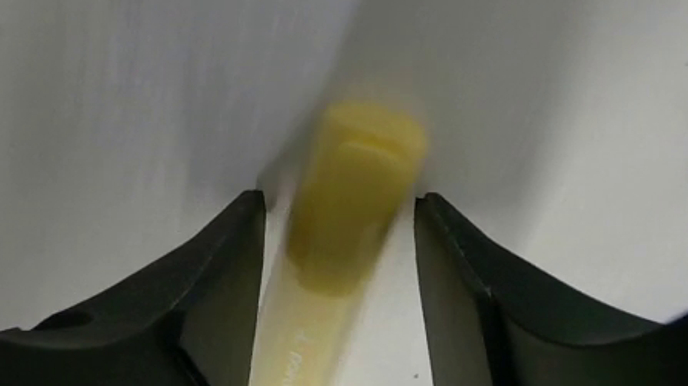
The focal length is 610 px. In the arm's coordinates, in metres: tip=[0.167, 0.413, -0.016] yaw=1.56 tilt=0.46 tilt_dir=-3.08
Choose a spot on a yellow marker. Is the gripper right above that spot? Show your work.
Yellow marker: at (348, 188)
Going straight down, the gripper lands at: (338, 204)
Error right in the image ≈ 0.003 m
Error up in the image ≈ 0.007 m
Image right, in the arm's axes = (cos(yaw), sin(yaw)) = (cos(1.56), sin(1.56)) = (0.011, 1.000)
Image up, in the arm's axes = (-sin(yaw), cos(yaw)) = (-1.000, 0.011)
Move = error right × image right + error up × image up = 0.003 × (0.011, 1.000) + 0.007 × (-1.000, 0.011) = (-0.007, 0.003) m
New position = tip + move = (0.167, 0.413) + (-0.007, 0.003) = (0.160, 0.416) m
Distance to move = √((-0.007)² + 0.003²) = 0.008 m
Lined up (within 0.02 m)? 0.008 < 0.02, so yes
